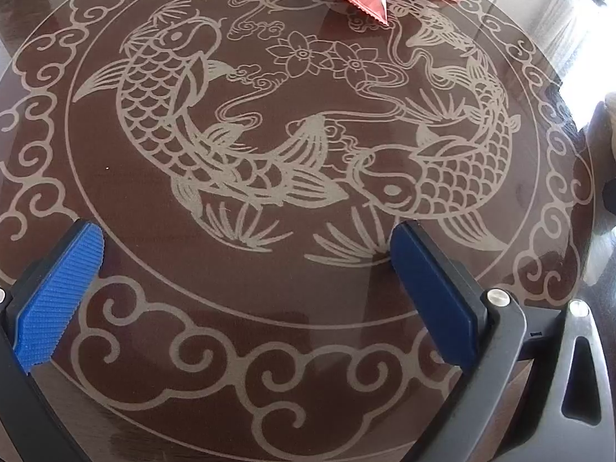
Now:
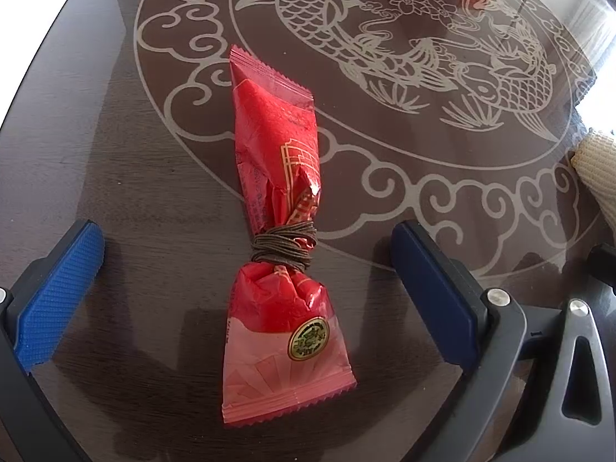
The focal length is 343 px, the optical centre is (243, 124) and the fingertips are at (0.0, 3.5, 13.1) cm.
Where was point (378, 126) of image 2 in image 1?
[203, 277]
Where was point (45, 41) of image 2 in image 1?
out of view
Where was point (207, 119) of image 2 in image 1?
[23, 258]
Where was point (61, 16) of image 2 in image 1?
out of view
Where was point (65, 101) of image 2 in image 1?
out of view
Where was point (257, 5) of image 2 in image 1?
[97, 92]
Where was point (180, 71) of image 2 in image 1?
[5, 195]
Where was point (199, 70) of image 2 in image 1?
[20, 195]
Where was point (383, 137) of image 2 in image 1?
[208, 293]
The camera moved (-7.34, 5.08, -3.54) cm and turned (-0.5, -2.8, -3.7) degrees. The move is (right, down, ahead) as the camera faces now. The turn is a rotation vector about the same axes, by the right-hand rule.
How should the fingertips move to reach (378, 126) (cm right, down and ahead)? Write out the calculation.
Same point in image 1: (203, 277)
Lens distortion: small
Without the rotation = (203, 277) rotated by (0.5, 2.8, 3.7) degrees = (210, 270)
Shift in x = 210 − 378 = -168 px
Pixels from centre = 210 − 243 = -33 px
Depth = (focal length × move right − pixels from centre × move ahead) ÷ shift = (343 × (-7.34) − (-33) × (-3.54)) ÷ (-168) = (-2517.62 − 116.82) ÷ (-168) = -2634.44 ÷ (-168) = 15.7 cm
Right of the camera ≈ 6.6 cm
Down from the camera ≈ 0.1 cm
Offset = (right, down, depth) − fingertips = (6.6, 0.1, 15.7) − (0.0, 3.5, 13.1) = (6.6, -3.4, 2.6) cm
If I closed now, would that point be between the fingertips? no
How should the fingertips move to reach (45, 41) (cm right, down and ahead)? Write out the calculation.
Same point in image 1: out of view, so can't triangulate
Depth ≈ 18.9 cm
Right of the camera ≈ -12.7 cm
Down from the camera ≈ -5.4 cm
Offset = (right, down, depth) − fingertips = (-12.7, -5.4, 18.9) − (0.0, 3.5, 13.1) = (-12.7, -8.9, 5.8) cm
If I closed now, would that point be between the fingertips? no
